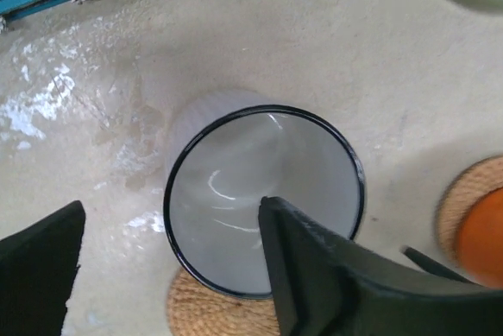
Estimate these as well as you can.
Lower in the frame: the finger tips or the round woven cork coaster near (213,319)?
the round woven cork coaster near (213,319)
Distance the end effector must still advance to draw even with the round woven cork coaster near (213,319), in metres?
0.006
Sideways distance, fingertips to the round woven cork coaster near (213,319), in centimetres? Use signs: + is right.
+2.0
